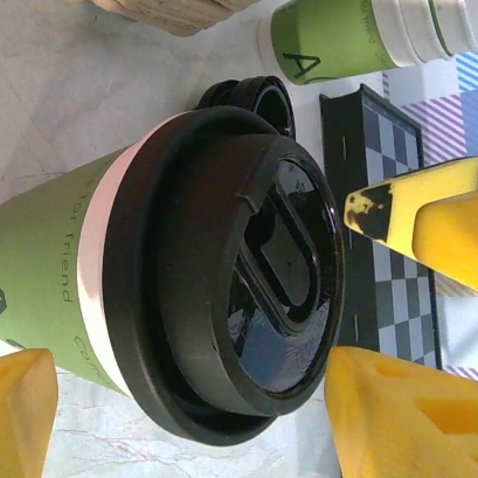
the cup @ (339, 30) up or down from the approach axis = up
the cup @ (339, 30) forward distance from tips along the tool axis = 27.0 cm
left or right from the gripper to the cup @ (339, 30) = right
